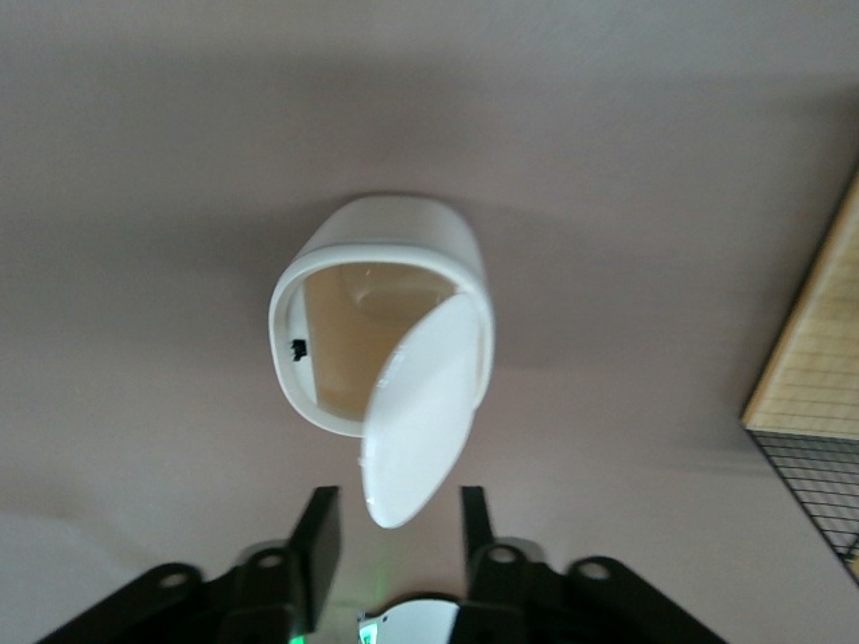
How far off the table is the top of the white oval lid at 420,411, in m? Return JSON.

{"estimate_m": 0.23}

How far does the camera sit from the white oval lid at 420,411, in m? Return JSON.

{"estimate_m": 0.26}

